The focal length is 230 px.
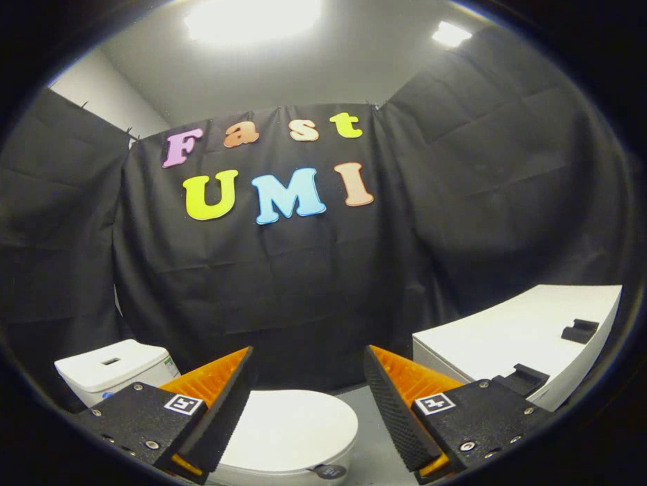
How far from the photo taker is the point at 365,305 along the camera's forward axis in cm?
119.3

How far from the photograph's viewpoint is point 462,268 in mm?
1017

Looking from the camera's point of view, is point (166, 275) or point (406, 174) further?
point (406, 174)

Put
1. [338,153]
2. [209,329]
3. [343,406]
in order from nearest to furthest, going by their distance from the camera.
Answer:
[343,406] < [209,329] < [338,153]

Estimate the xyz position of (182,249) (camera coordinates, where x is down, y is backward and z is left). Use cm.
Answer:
(2.9, -103.8, 73.6)

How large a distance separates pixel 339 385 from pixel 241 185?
1.430 meters

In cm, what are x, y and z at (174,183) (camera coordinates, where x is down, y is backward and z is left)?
(-42.5, -111.2, 87.9)

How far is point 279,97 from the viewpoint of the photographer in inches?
80.37

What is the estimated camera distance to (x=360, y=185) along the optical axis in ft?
4.413

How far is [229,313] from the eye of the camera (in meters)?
1.022

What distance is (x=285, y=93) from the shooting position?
77.75 inches

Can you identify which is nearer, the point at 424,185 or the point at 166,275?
the point at 166,275

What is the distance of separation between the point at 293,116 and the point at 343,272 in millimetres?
1269

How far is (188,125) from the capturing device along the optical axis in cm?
121.4

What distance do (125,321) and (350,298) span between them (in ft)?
4.378

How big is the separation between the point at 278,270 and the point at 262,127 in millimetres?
1085

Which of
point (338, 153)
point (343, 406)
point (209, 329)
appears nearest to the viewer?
point (343, 406)

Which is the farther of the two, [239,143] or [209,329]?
[239,143]

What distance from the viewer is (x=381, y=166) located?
4.512ft

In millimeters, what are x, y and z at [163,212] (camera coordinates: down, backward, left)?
(-212, -1049, 895)

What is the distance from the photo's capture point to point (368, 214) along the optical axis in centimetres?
130.9

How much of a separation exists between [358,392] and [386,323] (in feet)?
1.588

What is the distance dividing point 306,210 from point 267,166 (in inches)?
15.27
